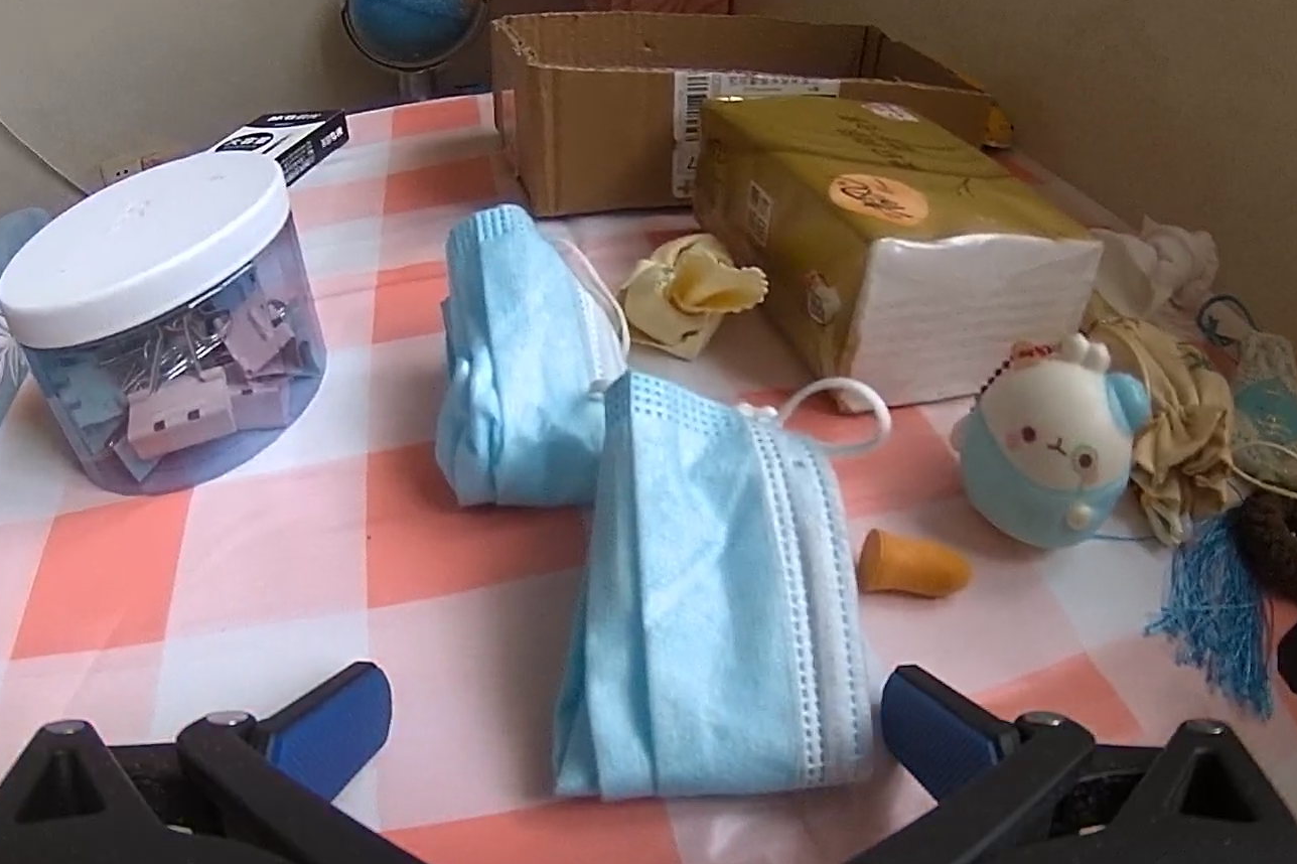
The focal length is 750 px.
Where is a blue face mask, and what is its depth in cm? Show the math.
Location: (715, 661)
Endpoints: (584, 581), (856, 596)
Apparent size = √((856 - 584)² + (596 - 581)²) = 272 px
Physical size ≈ 5.1 cm
Distance = focal length × physical size / apparent size = 750 × 5.1 / 272 = 14.1 cm
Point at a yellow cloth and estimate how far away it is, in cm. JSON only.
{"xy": [1185, 447], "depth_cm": 17.2}
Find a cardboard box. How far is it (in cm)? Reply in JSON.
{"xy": [597, 97], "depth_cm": 26.5}
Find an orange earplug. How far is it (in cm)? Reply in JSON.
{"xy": [905, 565], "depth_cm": 16.6}
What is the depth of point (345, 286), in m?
0.274
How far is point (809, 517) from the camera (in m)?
0.140
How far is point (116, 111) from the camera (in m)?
0.931
